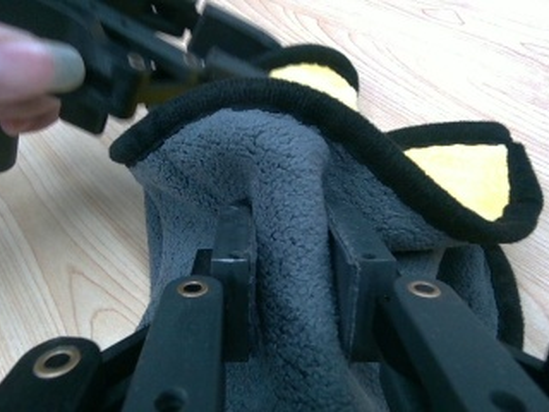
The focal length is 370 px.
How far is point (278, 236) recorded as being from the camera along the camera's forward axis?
8.6 centimetres

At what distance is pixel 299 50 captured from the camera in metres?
0.18

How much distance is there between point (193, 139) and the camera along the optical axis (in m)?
0.10

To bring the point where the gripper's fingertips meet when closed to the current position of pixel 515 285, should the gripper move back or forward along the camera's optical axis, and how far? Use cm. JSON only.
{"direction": "forward", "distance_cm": 2.8}

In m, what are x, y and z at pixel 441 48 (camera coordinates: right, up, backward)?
(0.106, 0.100, -0.243)

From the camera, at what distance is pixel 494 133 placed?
0.15 m

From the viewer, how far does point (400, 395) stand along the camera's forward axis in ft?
0.20

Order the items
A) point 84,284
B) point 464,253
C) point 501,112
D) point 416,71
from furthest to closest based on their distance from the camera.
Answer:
1. point 416,71
2. point 501,112
3. point 84,284
4. point 464,253

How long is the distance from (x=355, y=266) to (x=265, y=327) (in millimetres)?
24

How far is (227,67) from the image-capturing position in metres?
0.16

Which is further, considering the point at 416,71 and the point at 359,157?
the point at 416,71

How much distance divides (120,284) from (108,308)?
0.01 m

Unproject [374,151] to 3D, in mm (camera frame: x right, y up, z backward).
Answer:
(25, 14, -97)

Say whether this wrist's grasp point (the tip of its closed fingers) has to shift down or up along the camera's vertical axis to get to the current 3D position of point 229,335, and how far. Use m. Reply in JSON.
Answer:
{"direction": "down", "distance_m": 0.019}

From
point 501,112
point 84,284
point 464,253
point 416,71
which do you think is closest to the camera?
point 464,253

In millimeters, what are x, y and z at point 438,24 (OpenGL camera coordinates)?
(111, 123, -259)

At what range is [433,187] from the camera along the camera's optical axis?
0.10 meters

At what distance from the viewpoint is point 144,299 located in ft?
0.55

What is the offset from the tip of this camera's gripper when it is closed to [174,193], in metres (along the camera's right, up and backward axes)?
(-0.033, 0.010, -0.001)

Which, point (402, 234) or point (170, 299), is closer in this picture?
point (170, 299)

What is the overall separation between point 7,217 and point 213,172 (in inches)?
6.82

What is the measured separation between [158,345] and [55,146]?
0.23m

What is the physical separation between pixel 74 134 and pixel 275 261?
0.696 feet

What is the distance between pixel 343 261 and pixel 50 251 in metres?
0.17

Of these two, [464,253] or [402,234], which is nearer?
[402,234]

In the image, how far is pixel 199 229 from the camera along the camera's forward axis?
0.11m

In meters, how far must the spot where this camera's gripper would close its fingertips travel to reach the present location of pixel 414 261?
0.04
